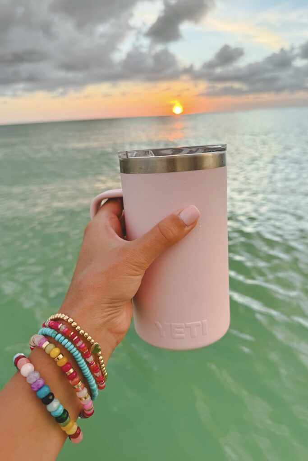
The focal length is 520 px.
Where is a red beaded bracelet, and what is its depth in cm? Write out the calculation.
Location: (80, 348)
Opposite edges: (52, 320), (105, 386)
Apparent span = √((105 - 52)² + (386 - 320)²) = 85 px
Real span ≈ 6.6 cm
Distance from the camera = focal length · real span / apparent span = 520 · 6.6 / 85 = 40.4 cm
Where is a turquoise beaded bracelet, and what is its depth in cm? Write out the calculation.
Location: (75, 356)
Opposite edges: (46, 327), (98, 394)
Apparent span = √((98 - 46)² + (394 - 327)²) = 85 px
Real span ≈ 6.5 cm
Distance from the camera = focal length · real span / apparent span = 520 · 6.5 / 85 = 39.8 cm
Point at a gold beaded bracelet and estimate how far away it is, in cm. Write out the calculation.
Location: (88, 337)
Opposite edges: (61, 313), (108, 377)
Apparent span = √((108 - 61)² + (377 - 313)²) = 79 px
Real span ≈ 6.3 cm
Distance from the camera = focal length · real span / apparent span = 520 · 6.3 / 79 = 41.5 cm
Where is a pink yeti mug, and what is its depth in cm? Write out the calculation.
Location: (193, 259)
Opposite edges: (170, 149), (189, 348)
Apparent span = √((189 - 170)² + (348 - 149)²) = 200 px
Real span ≈ 16.7 cm
Distance from the camera = focal length · real span / apparent span = 520 · 16.7 / 200 = 43.4 cm
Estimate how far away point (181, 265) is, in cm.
42.5
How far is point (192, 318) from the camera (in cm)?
44.0
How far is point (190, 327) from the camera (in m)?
0.44
